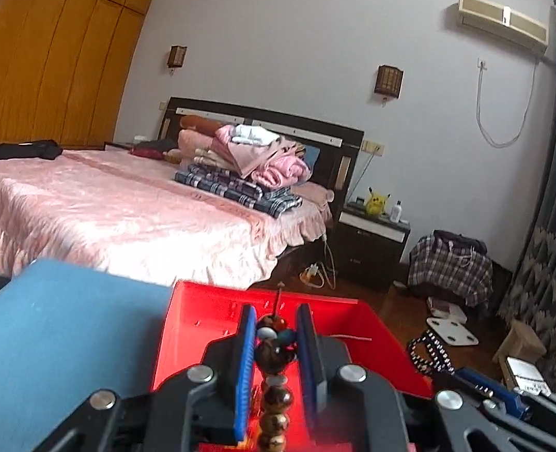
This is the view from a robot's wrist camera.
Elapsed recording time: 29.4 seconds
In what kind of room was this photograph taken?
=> The photograph was taken in a bedroom.
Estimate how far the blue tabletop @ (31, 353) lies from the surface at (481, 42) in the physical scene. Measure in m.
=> About 2.93 m.
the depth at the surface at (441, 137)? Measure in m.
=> Maybe 2.10 m.
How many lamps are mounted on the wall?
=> There are two lamps mounted on the wall.
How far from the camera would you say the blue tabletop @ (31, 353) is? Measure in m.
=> Roughly 0.23 m.
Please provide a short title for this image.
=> Brown Beads Above a Red Container
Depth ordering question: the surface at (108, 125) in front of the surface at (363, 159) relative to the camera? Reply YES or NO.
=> NO
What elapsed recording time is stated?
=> The stated elapsed recording time is 29.4 seconds.
